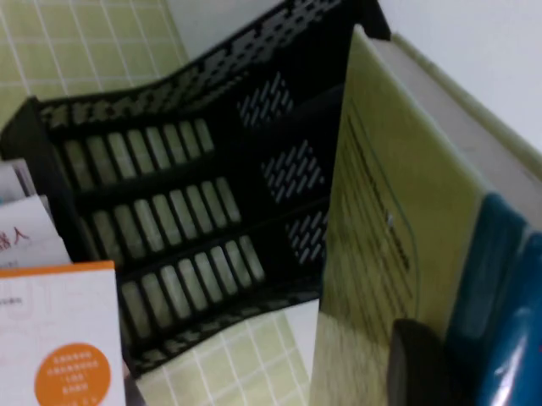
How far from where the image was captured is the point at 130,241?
1.847ft

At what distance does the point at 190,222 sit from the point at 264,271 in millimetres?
121

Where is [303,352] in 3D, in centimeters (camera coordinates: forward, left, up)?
(68.3, -5.2, -19.2)

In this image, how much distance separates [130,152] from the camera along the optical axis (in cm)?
58.4

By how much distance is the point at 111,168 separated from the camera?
1.857 feet

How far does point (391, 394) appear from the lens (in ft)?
0.36

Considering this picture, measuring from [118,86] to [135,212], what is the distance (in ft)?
0.49

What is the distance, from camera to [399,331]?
0.10m

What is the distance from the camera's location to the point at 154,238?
1.908 feet

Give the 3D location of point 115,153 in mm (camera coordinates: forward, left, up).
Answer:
(573, 166, 62)

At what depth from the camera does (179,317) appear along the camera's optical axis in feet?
1.89

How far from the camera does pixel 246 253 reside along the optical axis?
2.143 feet

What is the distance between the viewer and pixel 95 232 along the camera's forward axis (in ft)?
1.77

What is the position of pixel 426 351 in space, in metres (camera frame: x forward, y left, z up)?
(0.095, -0.030, -0.026)
